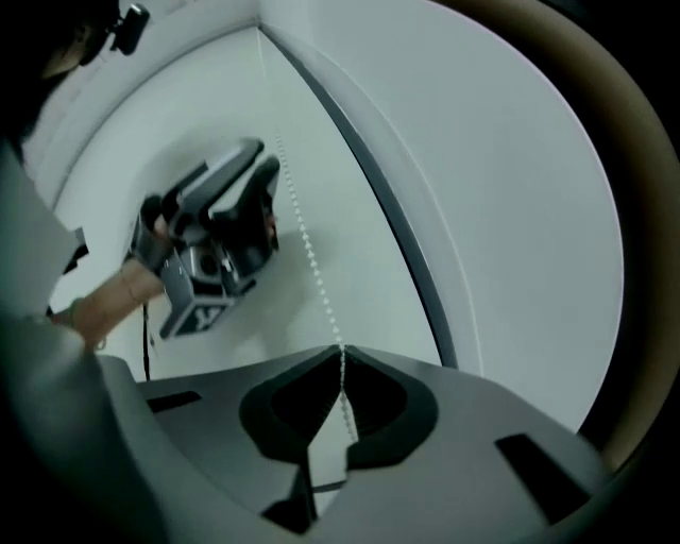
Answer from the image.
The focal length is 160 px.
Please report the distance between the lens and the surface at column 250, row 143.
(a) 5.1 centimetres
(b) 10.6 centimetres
b
